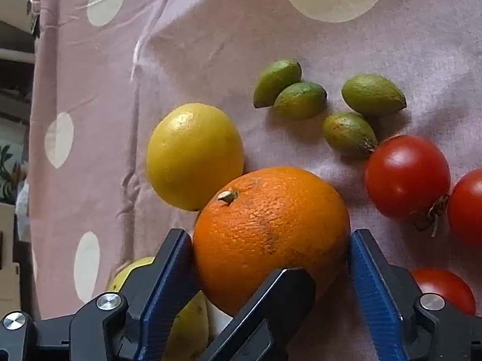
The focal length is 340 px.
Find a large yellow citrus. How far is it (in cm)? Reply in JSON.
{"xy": [194, 150], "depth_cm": 16.0}
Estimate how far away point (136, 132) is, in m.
0.227
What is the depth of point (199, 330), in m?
0.153
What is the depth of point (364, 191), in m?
0.142
